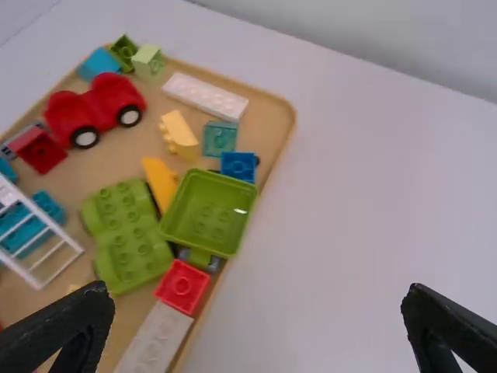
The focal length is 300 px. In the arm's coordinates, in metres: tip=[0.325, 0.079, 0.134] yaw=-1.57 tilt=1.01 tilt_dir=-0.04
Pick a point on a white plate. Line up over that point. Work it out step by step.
White plate: pixel (206, 96)
Where the gripper would land: (244, 345)
Gap right in the image ≈ -0.048 m
Gap up in the image ≈ 0.251 m
Image right, in the arm's axes = (cos(yaw), sin(yaw)) = (cos(-1.57), sin(-1.57)) = (0.001, -1.000)
Image up, in the arm's axes = (-sin(yaw), cos(yaw)) = (1.000, 0.001)
Move = gap right × image right + gap up × image up = -0.048 × (0.001, -1.000) + 0.251 × (1.000, 0.001) = (0.251, 0.048) m
Target = tip + move = (0.325, 0.079) + (0.251, 0.048) = (0.576, 0.127) m
Distance to move = √(0.251² + 0.048²) = 0.256 m
Already lined up (within 0.02 m)? 0.256 ≥ 0.02, so no
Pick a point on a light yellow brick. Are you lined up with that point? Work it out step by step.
Light yellow brick: pixel (179, 136)
Where the gripper would land: (244, 345)
Gap right in the image ≈ -0.066 m
Gap up in the image ≈ 0.177 m
Image right, in the arm's axes = (cos(yaw), sin(yaw)) = (cos(-1.57), sin(-1.57)) = (0.001, -1.000)
Image up, in the arm's axes = (-sin(yaw), cos(yaw)) = (1.000, 0.001)
Move = gap right × image right + gap up × image up = -0.066 × (0.001, -1.000) + 0.177 × (1.000, 0.001) = (0.177, 0.066) m
Target = tip + move = (0.325, 0.079) + (0.177, 0.066) = (0.502, 0.145) m
Distance to move = √(0.177² + 0.066²) = 0.189 m
Lined up (within 0.02 m)? 0.189 ≥ 0.02, so no
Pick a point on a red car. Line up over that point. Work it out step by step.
Red car: pixel (95, 109)
Where the gripper would land: (244, 345)
Gap right in the image ≈ -0.160 m
Gap up in the image ≈ 0.217 m
Image right, in the arm's axes = (cos(yaw), sin(yaw)) = (cos(-1.57), sin(-1.57)) = (0.001, -1.000)
Image up, in the arm's axes = (-sin(yaw), cos(yaw)) = (1.000, 0.001)
Move = gap right × image right + gap up × image up = -0.160 × (0.001, -1.000) + 0.217 × (1.000, 0.001) = (0.217, 0.160) m
Target = tip + move = (0.325, 0.079) + (0.217, 0.160) = (0.542, 0.239) m
Distance to move = √(0.217² + 0.160²) = 0.270 m
Already lined up (within 0.02 m)? 0.270 ≥ 0.02, so no
